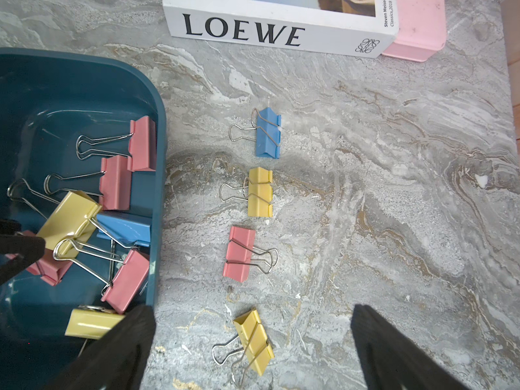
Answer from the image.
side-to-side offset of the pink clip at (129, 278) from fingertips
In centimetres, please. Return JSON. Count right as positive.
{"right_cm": -12.0}
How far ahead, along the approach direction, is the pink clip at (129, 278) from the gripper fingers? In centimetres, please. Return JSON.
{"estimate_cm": 8.8}
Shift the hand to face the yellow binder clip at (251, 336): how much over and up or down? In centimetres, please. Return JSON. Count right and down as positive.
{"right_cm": -0.5, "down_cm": 13.5}
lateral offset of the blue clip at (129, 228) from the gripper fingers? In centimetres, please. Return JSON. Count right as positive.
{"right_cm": -12.5}
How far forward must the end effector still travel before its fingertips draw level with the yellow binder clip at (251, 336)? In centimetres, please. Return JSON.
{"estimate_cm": 7.5}
